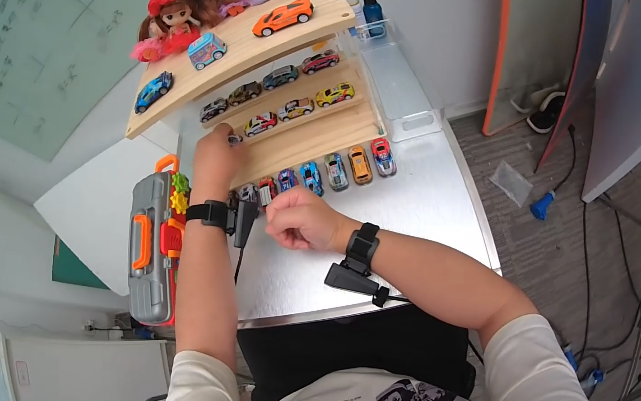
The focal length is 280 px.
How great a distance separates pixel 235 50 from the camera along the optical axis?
275 mm

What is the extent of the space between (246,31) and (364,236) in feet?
0.965

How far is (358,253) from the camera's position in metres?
0.343

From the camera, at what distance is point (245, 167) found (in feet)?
1.720

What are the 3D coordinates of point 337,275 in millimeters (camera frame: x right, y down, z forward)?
(22, 97, 350)

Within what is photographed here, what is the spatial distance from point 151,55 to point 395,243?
17.66 inches

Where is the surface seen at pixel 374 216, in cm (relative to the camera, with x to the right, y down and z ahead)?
(8.2, 2.4, 41.9)

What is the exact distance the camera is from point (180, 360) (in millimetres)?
272

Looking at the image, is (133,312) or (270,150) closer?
(133,312)

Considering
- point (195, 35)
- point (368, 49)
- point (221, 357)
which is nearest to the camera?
point (221, 357)

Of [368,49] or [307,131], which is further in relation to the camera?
[368,49]

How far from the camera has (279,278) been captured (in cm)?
43.6

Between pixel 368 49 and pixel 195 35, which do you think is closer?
pixel 195 35

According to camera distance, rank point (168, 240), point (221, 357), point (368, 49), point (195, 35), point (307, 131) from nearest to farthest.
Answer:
point (221, 357), point (195, 35), point (168, 240), point (307, 131), point (368, 49)

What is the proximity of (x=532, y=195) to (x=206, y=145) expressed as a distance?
1.229 meters

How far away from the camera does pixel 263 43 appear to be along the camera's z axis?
0.857ft

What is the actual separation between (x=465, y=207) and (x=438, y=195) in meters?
0.046

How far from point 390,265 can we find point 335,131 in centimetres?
26.1

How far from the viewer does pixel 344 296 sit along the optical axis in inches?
15.42

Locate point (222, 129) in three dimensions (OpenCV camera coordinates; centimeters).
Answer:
(-16.1, -12.0, 42.8)

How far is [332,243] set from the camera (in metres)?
0.355

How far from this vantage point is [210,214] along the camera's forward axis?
0.356 meters

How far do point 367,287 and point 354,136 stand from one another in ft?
0.860
